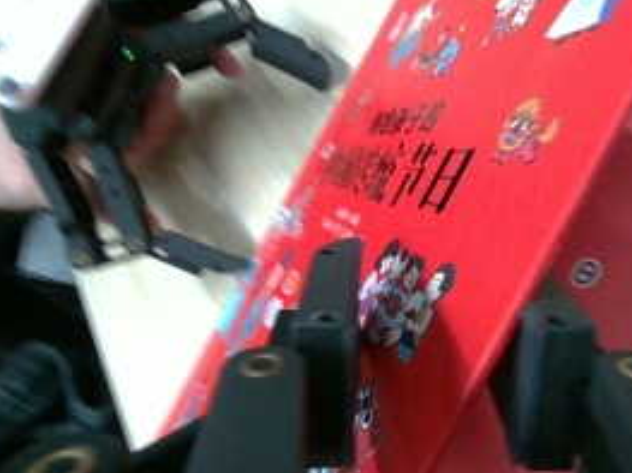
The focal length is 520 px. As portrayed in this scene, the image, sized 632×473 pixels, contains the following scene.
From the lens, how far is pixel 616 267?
0.142 m

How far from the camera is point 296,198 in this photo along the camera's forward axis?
0.227 m

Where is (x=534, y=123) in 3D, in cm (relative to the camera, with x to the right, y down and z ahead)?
(3.5, -1.8, 8.1)

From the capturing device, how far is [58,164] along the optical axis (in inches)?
9.29

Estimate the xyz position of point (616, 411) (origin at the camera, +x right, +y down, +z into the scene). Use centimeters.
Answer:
(3.5, 2.0, 5.7)

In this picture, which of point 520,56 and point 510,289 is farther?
point 520,56

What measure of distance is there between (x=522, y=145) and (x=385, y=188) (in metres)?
0.063

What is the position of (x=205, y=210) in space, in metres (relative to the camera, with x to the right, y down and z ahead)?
(-0.056, -0.014, 0.276)

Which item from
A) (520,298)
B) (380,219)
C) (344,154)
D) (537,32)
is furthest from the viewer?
(344,154)

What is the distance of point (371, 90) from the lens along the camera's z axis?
204 mm

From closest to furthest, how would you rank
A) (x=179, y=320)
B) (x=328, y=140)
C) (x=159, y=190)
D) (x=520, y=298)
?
(x=520, y=298) → (x=328, y=140) → (x=179, y=320) → (x=159, y=190)

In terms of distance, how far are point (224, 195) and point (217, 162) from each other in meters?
0.023

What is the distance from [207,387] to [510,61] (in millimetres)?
176

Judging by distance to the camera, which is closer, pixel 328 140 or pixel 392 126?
pixel 392 126

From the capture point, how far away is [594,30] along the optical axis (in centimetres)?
7.8

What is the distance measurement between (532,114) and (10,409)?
16.48 inches

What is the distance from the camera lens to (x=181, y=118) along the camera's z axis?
313 mm

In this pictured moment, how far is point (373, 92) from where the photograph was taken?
0.198 metres

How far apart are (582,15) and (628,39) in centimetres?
1.6

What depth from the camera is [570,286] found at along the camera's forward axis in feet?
0.486

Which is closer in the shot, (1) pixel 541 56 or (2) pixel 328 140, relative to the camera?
(1) pixel 541 56

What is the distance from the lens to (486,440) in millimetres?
154

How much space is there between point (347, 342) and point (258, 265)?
16.0 centimetres
